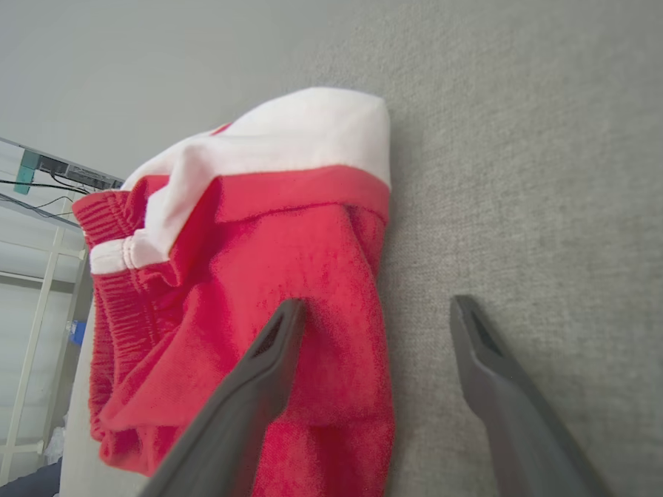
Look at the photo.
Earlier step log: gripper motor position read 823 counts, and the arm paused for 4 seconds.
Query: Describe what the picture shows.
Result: A gripper's two dark fingers are held over a red and white piece of clothing lying on a grey surface, with a white frame and cables in the background.
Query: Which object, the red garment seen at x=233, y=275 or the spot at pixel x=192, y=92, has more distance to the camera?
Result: spot at pixel x=192, y=92
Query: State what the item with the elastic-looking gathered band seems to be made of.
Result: It seems to be made of soft fabric.
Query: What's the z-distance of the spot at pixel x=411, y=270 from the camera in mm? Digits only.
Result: 98
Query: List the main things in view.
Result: Red and white garment, grey surface, two gripper fingers, white metal frame, cables
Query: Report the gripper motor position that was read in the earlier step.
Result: 823 counts
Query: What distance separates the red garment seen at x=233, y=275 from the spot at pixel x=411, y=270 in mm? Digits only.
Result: 70
